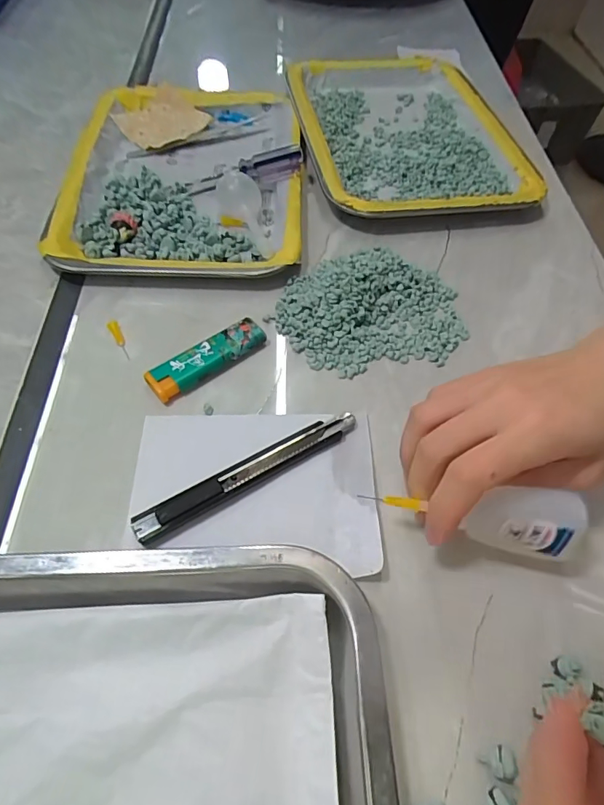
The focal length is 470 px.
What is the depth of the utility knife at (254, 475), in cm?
26.3
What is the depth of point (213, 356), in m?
0.299
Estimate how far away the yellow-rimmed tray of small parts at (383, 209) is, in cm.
44.6
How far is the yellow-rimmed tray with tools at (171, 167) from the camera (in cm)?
40.1
